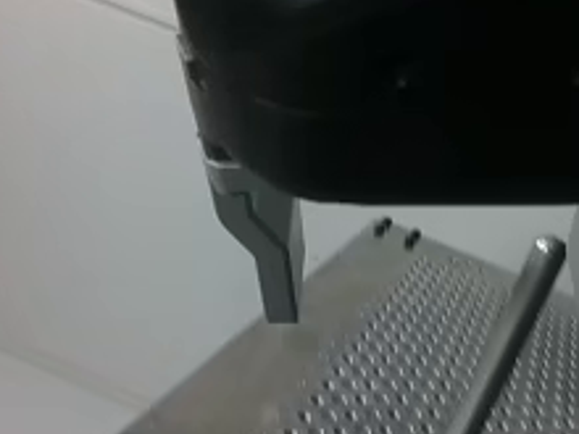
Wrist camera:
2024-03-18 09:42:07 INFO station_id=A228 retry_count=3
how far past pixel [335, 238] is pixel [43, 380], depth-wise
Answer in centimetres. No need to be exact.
20 centimeters
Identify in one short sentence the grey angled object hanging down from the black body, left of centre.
It is a gripper finger.
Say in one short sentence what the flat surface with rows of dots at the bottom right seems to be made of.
It seems to be made of metal.
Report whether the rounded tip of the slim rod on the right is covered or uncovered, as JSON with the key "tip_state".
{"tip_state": "uncovered"}
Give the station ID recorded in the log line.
A228
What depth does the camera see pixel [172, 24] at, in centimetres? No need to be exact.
130 centimeters
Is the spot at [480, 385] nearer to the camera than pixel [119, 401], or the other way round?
the spot at [480, 385]
